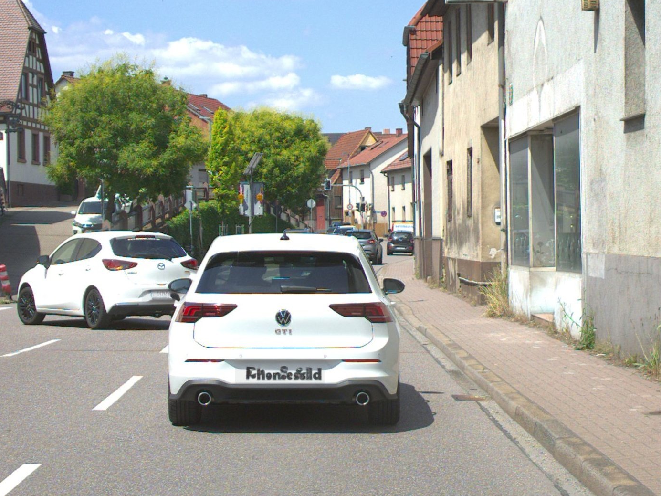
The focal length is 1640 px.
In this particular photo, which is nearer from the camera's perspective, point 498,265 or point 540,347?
point 540,347

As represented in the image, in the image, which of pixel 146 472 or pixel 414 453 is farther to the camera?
pixel 414 453

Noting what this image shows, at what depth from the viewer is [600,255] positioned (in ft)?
57.8

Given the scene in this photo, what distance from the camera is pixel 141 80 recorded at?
183ft

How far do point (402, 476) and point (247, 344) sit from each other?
6.63 ft

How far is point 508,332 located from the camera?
2060 cm

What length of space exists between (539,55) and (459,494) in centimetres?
1376

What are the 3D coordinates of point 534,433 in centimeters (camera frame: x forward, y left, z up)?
(1199, -149, -135)

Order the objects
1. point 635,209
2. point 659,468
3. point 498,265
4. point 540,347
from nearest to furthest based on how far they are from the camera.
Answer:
1. point 659,468
2. point 635,209
3. point 540,347
4. point 498,265

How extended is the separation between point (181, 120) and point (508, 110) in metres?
32.1

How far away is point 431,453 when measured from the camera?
1089cm

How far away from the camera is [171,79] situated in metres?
56.0

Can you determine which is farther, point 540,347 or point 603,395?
point 540,347

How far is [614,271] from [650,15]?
2654mm

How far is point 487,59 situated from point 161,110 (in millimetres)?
28052

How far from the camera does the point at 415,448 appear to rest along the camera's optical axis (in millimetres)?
11151

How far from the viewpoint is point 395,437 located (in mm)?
11675

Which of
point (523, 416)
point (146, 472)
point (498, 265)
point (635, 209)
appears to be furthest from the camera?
point (498, 265)

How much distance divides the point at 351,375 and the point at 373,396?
1.63ft

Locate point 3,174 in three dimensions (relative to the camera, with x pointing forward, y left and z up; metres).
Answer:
(79.77, 15.94, 3.59)

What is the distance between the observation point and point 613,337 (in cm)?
1663

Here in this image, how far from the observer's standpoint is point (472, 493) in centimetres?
925

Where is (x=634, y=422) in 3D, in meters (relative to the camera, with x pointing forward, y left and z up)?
(11.25, -2.09, -1.20)
